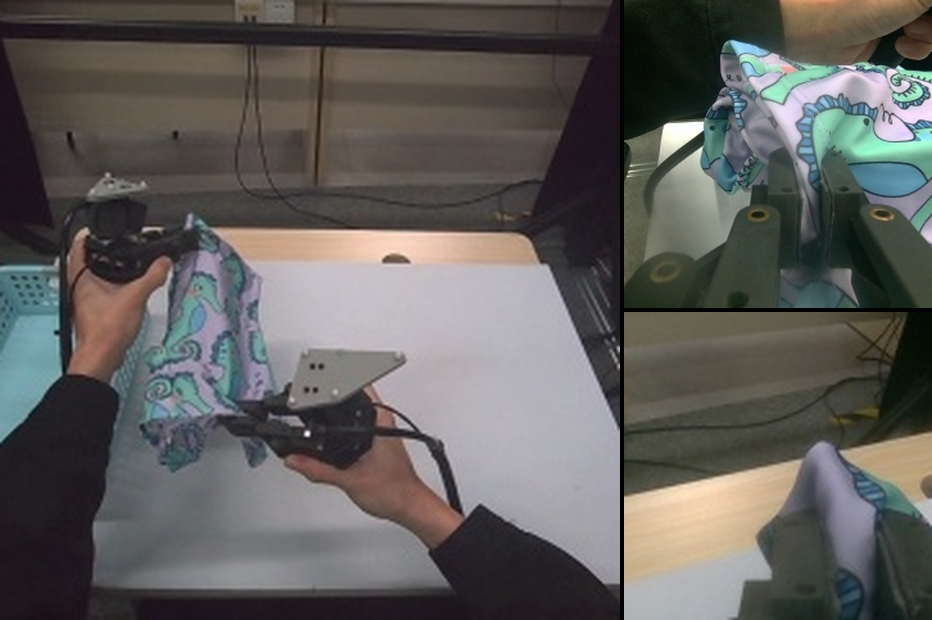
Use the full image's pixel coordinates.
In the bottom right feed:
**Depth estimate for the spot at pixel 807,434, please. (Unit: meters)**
Its depth is about 1.695 meters.

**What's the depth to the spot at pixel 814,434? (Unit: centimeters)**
Around 170.1 centimeters.

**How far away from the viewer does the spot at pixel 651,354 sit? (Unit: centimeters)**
Its depth is about 191.4 centimeters.

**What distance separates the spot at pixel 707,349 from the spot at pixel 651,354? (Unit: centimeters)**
About 21.0 centimeters apart.

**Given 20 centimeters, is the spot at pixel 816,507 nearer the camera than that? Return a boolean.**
True

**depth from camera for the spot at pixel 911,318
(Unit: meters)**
About 1.408 meters.

